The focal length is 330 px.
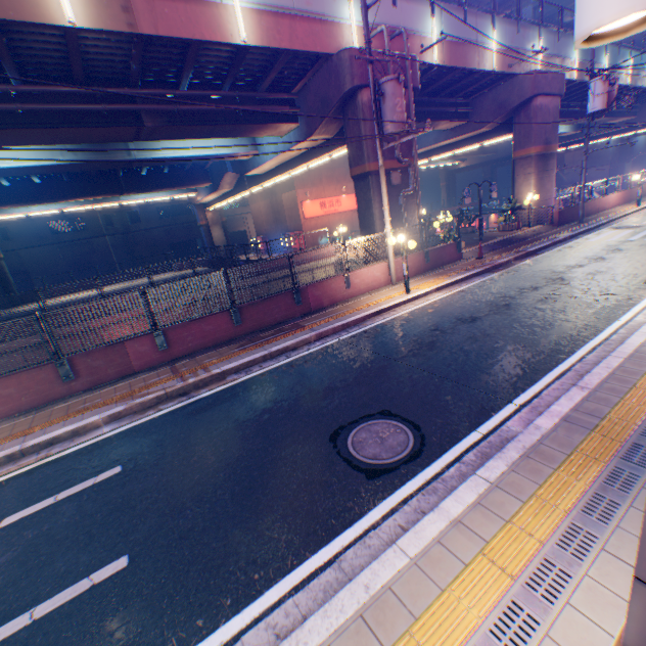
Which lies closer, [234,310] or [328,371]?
[328,371]

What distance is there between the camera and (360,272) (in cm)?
1311

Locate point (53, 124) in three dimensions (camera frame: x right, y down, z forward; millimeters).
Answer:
(-9555, -7051, 11668)

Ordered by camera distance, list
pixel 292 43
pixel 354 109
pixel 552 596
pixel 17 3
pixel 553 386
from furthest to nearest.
pixel 354 109
pixel 292 43
pixel 17 3
pixel 553 386
pixel 552 596

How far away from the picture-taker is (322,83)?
1425 centimetres

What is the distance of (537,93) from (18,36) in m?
24.8

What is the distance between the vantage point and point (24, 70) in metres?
10.8

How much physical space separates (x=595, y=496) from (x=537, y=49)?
27.5 meters

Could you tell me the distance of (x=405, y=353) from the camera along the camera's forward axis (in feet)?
26.5

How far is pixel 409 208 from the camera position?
16.0 meters

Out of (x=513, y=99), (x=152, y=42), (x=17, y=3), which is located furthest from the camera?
(x=513, y=99)

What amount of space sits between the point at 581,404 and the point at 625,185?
71.7 m

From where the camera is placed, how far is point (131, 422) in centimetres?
719

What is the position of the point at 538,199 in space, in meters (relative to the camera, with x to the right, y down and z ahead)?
(14.69, -8.39, 22.29)

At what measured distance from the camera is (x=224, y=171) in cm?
2681

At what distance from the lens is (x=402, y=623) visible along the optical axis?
274 centimetres

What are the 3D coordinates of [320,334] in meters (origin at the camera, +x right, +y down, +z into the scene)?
(-0.07, 0.36, 10.00)

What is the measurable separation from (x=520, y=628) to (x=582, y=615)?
19.6 inches

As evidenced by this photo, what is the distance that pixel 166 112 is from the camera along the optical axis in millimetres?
13428

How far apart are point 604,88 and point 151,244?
49510 mm

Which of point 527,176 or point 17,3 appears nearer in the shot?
point 17,3

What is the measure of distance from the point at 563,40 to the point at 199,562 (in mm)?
33191

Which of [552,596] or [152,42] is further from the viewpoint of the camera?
[152,42]
